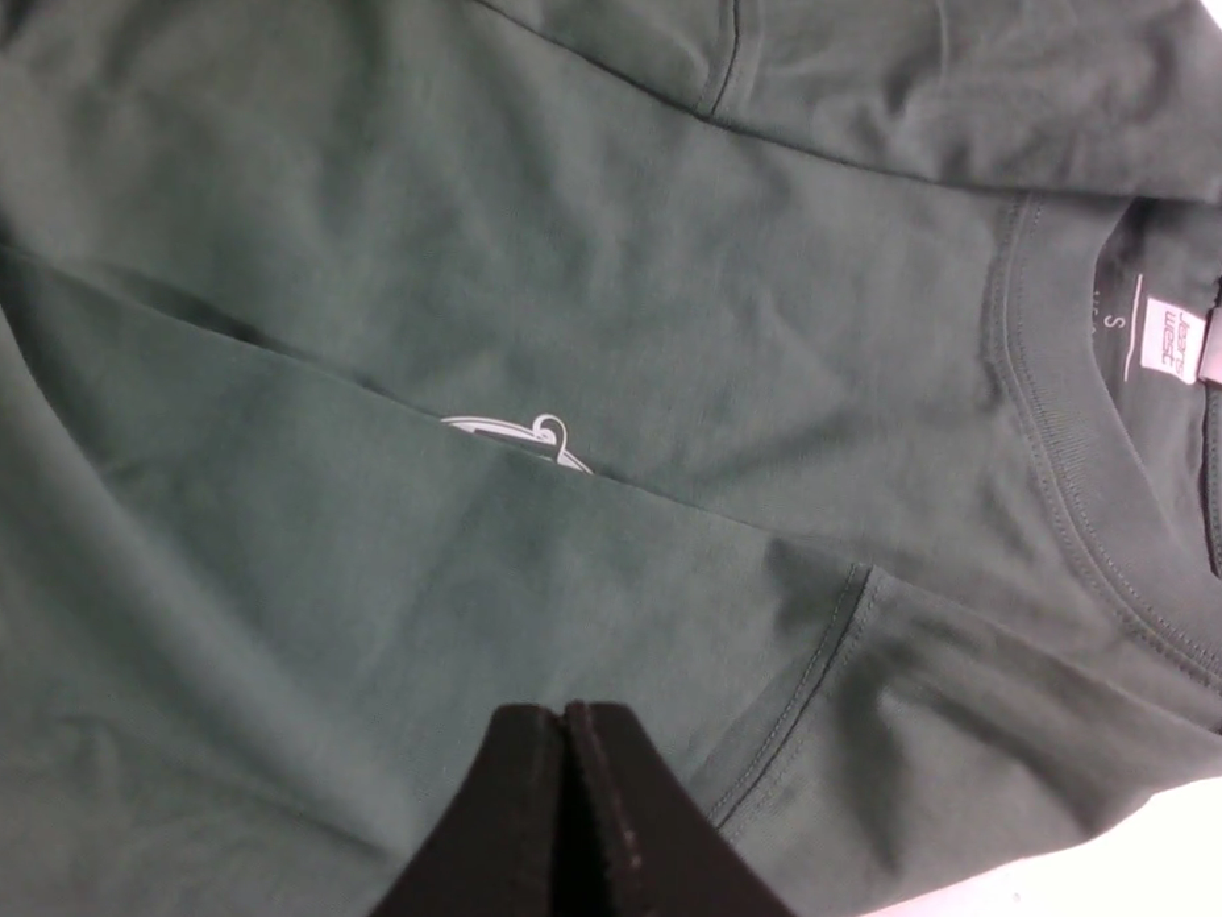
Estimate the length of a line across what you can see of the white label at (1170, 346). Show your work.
Real size ≈ 1.9 cm
Edges: (1165, 373), (1178, 305)
Apparent size = √((1178 − 1165)² + (373 − 305)²) = 69 px
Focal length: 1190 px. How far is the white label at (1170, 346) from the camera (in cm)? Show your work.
Distance = focal length × real size / apparent size = 1190 × 1.9 / 69 = 32.8 cm
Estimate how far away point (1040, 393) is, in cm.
31.2
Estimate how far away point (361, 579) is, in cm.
27.8
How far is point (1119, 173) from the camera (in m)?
0.327
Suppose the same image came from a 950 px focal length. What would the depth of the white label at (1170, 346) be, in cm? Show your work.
Distance = focal length × real size / apparent size = 950 × 1.9 / 69 = 26.2 cm
